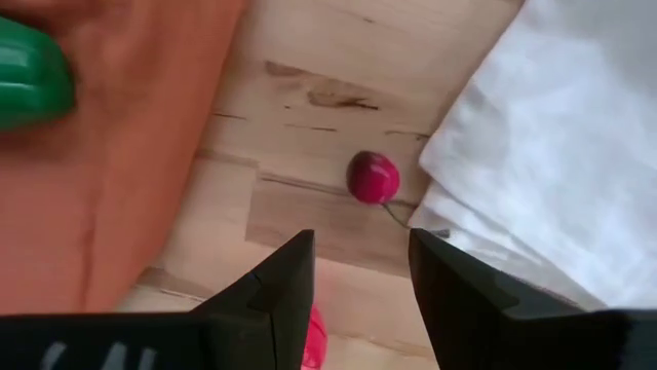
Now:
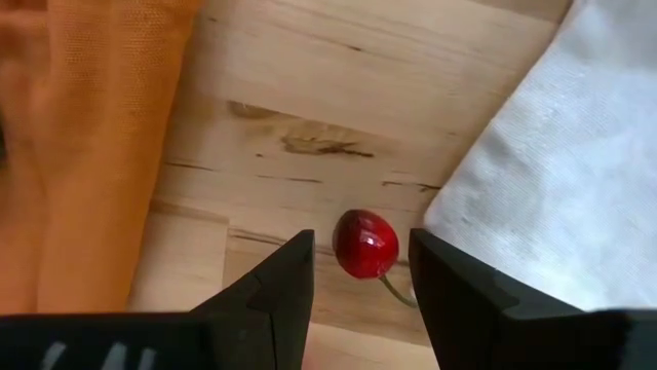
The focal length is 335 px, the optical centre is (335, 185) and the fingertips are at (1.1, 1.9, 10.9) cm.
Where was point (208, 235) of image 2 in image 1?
[240, 178]
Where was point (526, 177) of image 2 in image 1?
[497, 120]
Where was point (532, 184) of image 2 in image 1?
[502, 126]
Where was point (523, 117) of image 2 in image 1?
[494, 74]
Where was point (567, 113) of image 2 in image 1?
[526, 71]
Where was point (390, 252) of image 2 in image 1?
[393, 185]
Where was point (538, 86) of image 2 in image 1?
[505, 50]
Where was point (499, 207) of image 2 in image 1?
[477, 145]
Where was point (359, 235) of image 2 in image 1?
[368, 171]
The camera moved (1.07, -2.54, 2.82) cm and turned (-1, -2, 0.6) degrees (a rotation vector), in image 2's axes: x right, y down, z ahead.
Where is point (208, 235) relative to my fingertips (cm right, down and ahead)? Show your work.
Same point in image 1: (240, 178)
Lens distortion: small
Without the rotation = (240, 178) rotated by (1, 2, -0.6) degrees = (252, 173)
Disparity in y = 173 - 235 = -62 px
Pixels from centre = 173 - 185 = -12 px
Depth = (focal length * move down - pixels from centre * move ahead) / disparity = (335 * (-2.54) - (-12) * 2.82) / (-62) = (-850.9 - (-33.84)) / (-62) = -817.06 / (-62) = 13.2 cm
Right of the camera = (x - centre x) * depth / focal length = (208 - 335) * 13.2 / 335 = -5.0 cm
Down from the camera = (y - centre y) * depth / focal length = (235 - 185) * 13.2 / 335 = 2.0 cm
Offset = (right, down, depth) - fingertips = (-5.0, 2.0, 13.2) - (1.1, 1.9, 10.9) = (-6.1, 0.1, 2.3) cm
Between the fingers? no
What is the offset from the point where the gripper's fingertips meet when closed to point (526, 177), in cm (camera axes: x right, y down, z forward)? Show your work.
Same point in image 1: (497, 120)
Lens distortion: small
Without the rotation = (497, 120) rotated by (1, 2, -0.6) degrees = (512, 111)
Disparity in y = 111 - 177 = -66 px
Pixels from centre = 111 - 185 = -74 px
Depth = (focal length * move down - pixels from centre * move ahead) / disparity = (335 * (-2.54) - (-74) * 2.82) / (-66) = (-850.9 - (-208.68)) / (-66) = -642.22 / (-66) = 9.7 cm
Right of the camera = (x - centre x) * depth / focal length = (526 - 335) * 9.7 / 335 = 5.5 cm
Down from the camera = (y - centre y) * depth / focal length = (177 - 185) * 9.7 / 335 = -0.2 cm
Offset = (right, down, depth) - fingertips = (5.5, -0.2, 9.7) - (1.1, 1.9, 10.9) = (4.4, -2.1, -1.2) cm
Between the fingers? no
